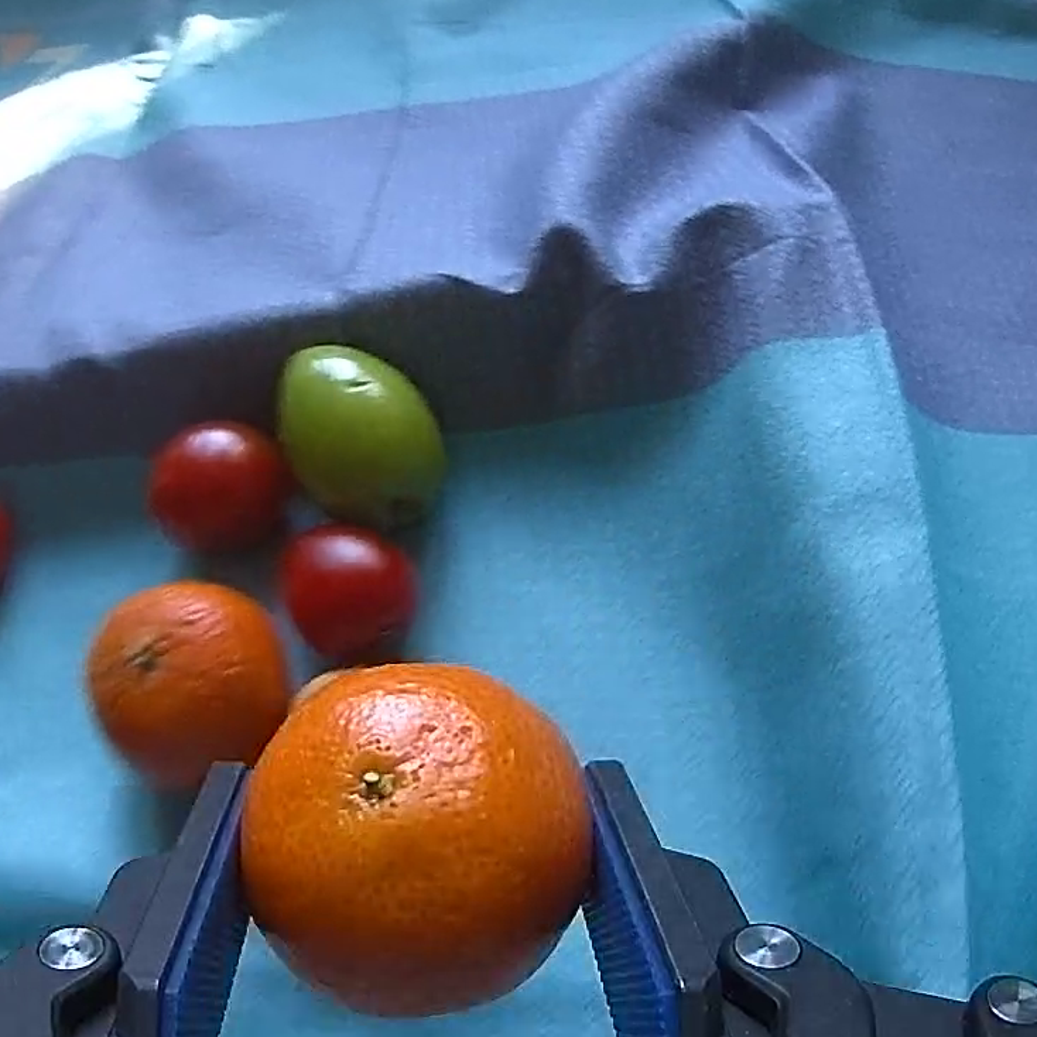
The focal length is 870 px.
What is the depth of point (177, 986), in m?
0.073
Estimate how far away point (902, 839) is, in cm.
11.6
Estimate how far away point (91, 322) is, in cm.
21.9
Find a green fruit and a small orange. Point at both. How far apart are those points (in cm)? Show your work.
Green fruit: at (356, 428), depth: about 18.5 cm
Small orange: at (420, 849), depth: about 9.2 cm
Gap across the image: about 6.1 cm
Depth gap = 18.5 - 9.2 = 9.3 cm
Straight-line distance = sqrt(gap across the image^2 + depth gap^2) = sqrt(6.1^2 + 9.3^2) = 11.1 cm
